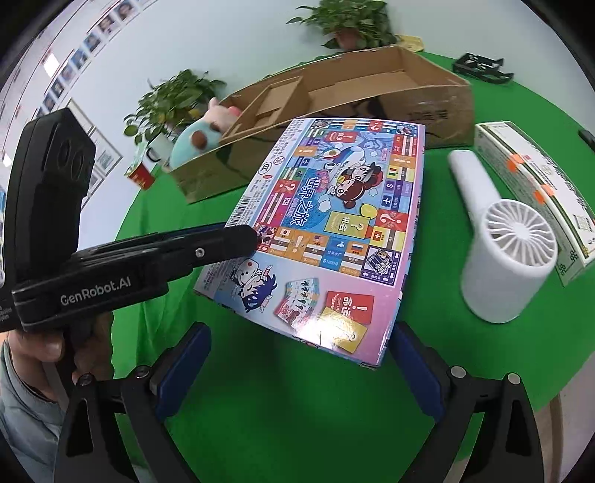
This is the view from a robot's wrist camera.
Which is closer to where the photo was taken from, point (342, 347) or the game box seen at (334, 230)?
point (342, 347)
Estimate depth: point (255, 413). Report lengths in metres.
about 0.136 metres
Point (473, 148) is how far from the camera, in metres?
about 0.177 metres
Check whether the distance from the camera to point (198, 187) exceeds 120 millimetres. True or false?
true
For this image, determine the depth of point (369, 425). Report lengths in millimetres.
about 106 millimetres
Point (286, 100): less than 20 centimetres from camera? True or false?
false
